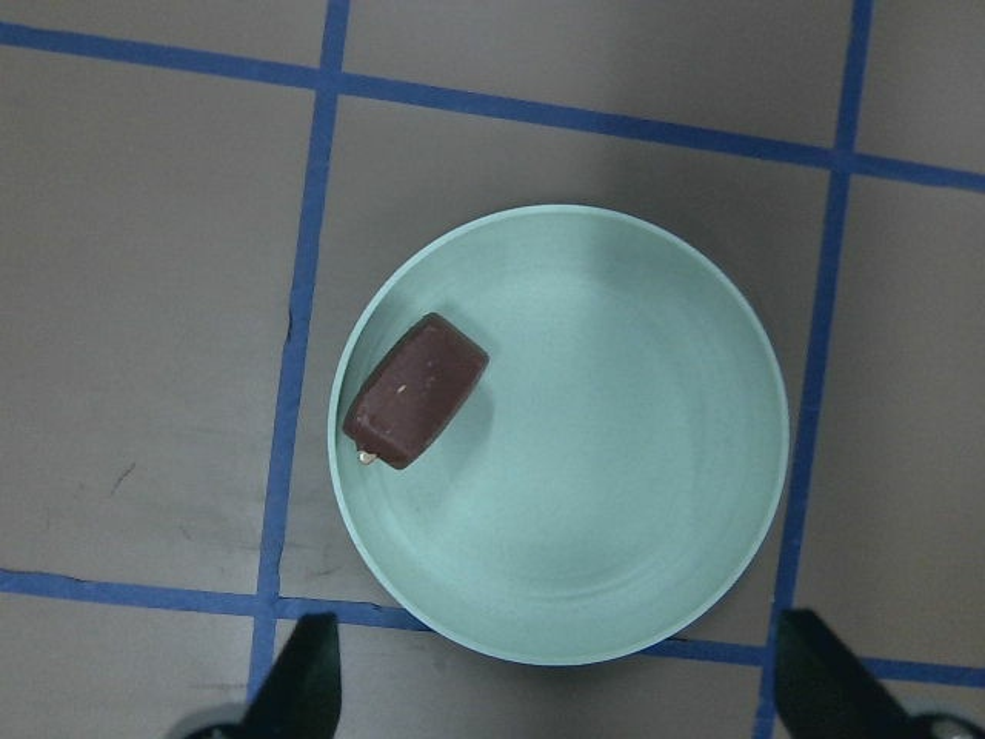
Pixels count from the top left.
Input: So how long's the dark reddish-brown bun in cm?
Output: It comes to about 6.3cm.
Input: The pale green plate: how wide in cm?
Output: It measures about 20.0cm.
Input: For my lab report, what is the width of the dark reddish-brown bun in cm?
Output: I'd estimate 3.6cm.
